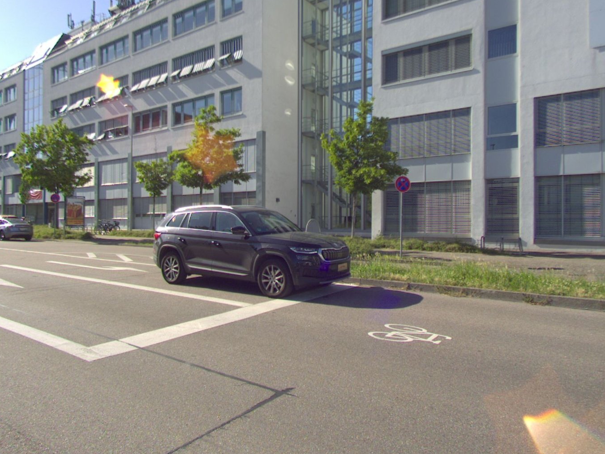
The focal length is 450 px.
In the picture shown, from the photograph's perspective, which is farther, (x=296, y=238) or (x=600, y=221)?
(x=600, y=221)

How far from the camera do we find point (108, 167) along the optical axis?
40.0 metres

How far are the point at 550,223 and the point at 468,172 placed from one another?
416 centimetres

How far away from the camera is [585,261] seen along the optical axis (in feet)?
53.3

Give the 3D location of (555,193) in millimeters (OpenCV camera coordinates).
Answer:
(11323, -1461, 21251)

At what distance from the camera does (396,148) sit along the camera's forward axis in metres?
24.7

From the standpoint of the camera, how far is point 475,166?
2249cm

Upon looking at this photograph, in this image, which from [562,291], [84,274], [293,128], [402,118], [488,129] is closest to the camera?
[562,291]

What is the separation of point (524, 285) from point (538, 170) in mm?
15030

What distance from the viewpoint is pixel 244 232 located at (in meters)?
8.33

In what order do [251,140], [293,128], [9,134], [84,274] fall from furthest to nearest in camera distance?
[9,134] > [293,128] > [251,140] > [84,274]

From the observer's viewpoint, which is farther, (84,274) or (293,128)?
(293,128)

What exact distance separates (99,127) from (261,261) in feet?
128

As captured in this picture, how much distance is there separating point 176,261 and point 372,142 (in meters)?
13.8

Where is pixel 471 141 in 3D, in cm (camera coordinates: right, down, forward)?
(821, -406, 2258)

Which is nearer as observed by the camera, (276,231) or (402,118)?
(276,231)

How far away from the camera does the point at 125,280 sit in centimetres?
1026

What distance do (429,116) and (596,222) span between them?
28.5ft

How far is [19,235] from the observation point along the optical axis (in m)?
27.4

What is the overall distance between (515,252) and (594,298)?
1328 centimetres

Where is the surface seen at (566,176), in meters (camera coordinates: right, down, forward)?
(11.67, -2.19, 21.00)

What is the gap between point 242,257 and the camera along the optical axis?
841 cm

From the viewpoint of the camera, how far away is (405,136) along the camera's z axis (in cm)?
2442
